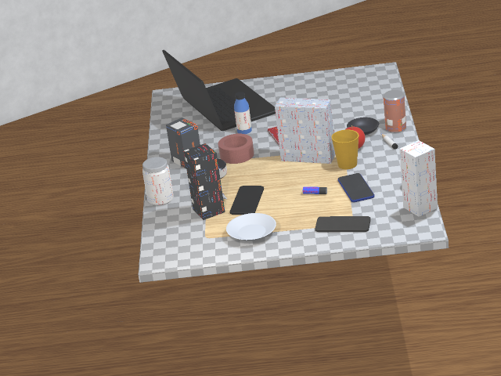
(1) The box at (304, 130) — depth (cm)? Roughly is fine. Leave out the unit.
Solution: 412
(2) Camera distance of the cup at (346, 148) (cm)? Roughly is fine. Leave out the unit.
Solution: 406
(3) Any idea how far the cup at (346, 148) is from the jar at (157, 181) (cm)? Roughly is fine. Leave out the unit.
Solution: 57
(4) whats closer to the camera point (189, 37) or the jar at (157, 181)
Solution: jar at (157, 181)
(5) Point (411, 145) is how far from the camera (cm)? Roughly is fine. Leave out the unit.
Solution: 379
